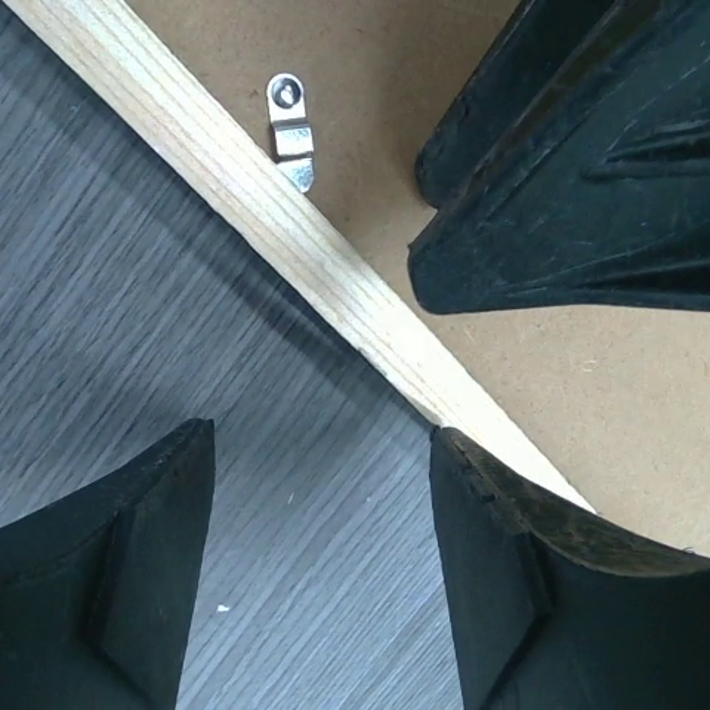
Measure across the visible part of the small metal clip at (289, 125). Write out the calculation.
True size ≈ 2.3 cm
Edges: (282, 74), (300, 191)
Size in the image = √((300 - 282)² + (191 - 74)²) = 118 px
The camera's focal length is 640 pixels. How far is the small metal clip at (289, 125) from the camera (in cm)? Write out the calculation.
Distance = focal length × true size / size in the image = 640 × 2.3 / 118 = 12.5 cm
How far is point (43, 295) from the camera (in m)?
0.13
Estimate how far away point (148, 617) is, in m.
0.10
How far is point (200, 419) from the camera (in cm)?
15.0
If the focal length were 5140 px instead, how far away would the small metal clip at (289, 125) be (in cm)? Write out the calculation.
Distance = focal length × true size / size in the image = 5140 × 2.3 / 118 = 100.2 cm
